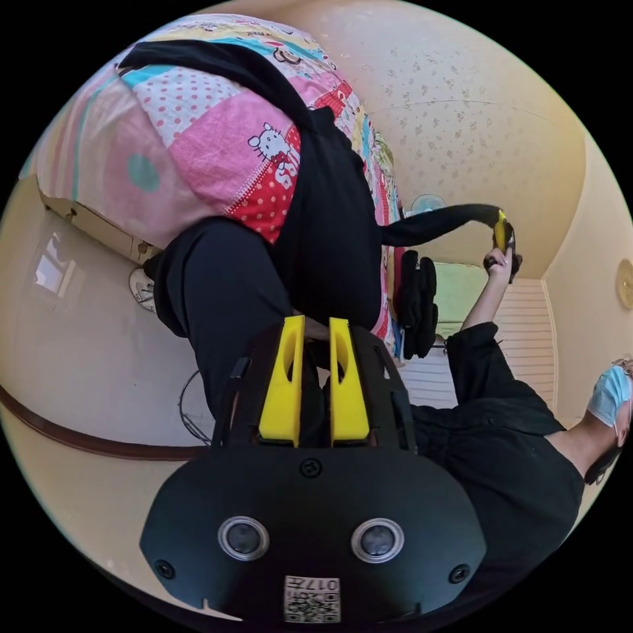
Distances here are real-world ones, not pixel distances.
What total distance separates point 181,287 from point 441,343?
2.708 m

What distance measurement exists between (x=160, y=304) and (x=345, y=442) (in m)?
0.305

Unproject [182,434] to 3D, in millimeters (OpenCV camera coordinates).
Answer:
(-546, 441, 535)

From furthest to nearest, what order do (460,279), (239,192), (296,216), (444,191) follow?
1. (460,279)
2. (444,191)
3. (296,216)
4. (239,192)

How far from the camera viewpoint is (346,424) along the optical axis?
0.211 ft

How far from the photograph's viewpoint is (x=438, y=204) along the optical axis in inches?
47.78

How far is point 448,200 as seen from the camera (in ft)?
4.327

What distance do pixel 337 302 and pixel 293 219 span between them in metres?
0.222

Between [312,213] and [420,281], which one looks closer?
[312,213]

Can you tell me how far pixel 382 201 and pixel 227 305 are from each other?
1041 millimetres

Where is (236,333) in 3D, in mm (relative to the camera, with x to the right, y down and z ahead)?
(-91, 11, 191)

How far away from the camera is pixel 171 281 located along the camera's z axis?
196mm

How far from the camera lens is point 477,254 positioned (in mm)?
1784

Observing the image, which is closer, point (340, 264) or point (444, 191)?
point (340, 264)

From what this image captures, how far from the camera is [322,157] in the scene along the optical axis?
27.7 centimetres

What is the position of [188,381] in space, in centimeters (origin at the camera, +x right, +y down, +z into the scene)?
(-51.0, 22.5, 59.9)

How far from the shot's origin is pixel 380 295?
563 mm

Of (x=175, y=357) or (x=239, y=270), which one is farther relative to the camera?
(x=175, y=357)

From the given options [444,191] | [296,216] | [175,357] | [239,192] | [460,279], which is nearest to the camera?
[239,192]

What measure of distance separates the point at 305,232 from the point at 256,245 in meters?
0.087

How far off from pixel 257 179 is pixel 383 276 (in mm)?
625

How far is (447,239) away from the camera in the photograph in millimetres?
1759

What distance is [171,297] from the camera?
0.206 metres
